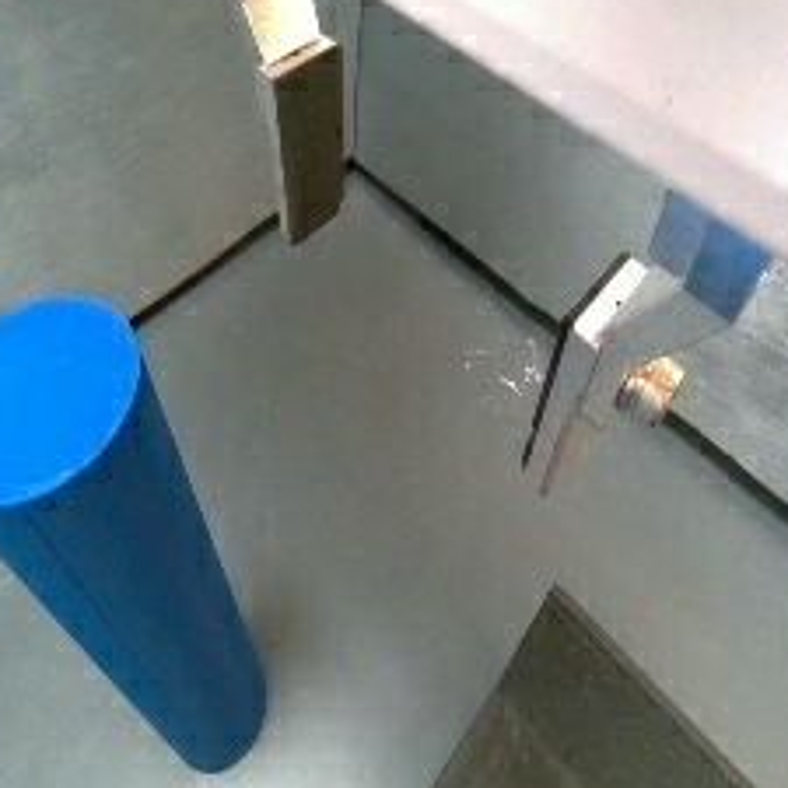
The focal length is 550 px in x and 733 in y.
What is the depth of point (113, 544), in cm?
11.0
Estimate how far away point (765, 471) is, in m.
0.261
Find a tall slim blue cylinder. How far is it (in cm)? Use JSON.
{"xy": [61, 450], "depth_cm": 9.8}
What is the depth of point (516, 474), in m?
0.275
